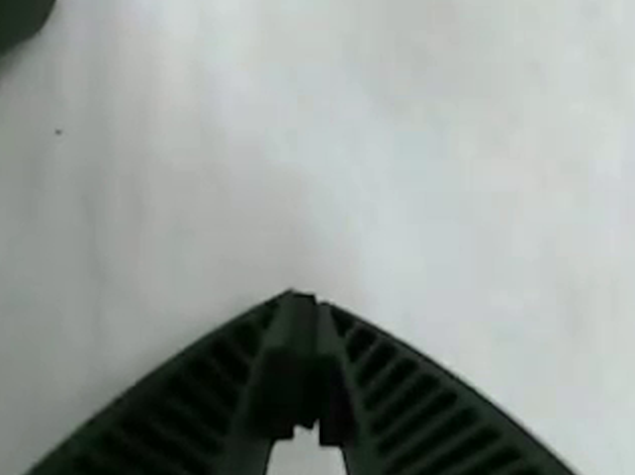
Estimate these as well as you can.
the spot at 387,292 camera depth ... 129 mm
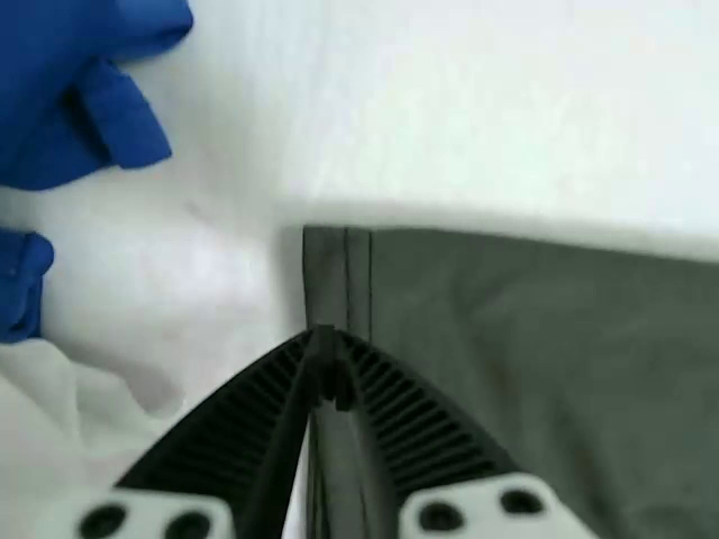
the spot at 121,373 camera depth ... 163 mm
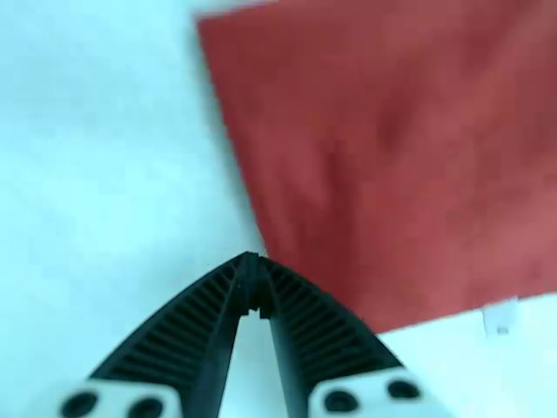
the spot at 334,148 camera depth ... 167 mm
